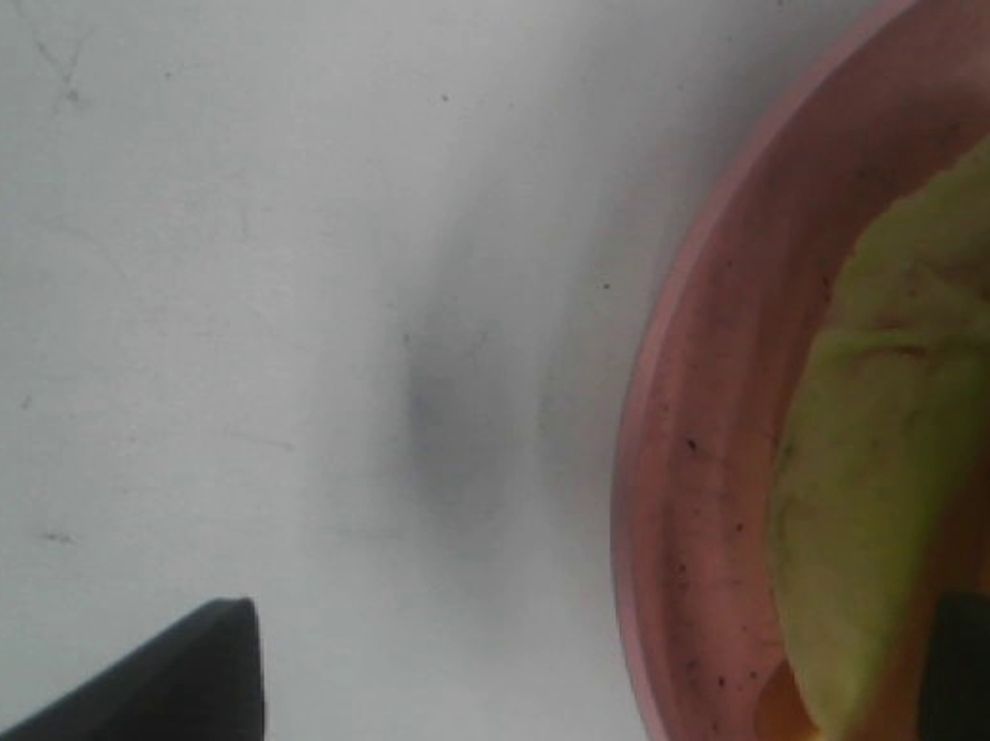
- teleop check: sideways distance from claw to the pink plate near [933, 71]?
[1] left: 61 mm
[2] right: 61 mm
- [2] right: 61 mm
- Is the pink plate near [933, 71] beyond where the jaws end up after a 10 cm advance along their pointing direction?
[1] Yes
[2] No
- [2] No
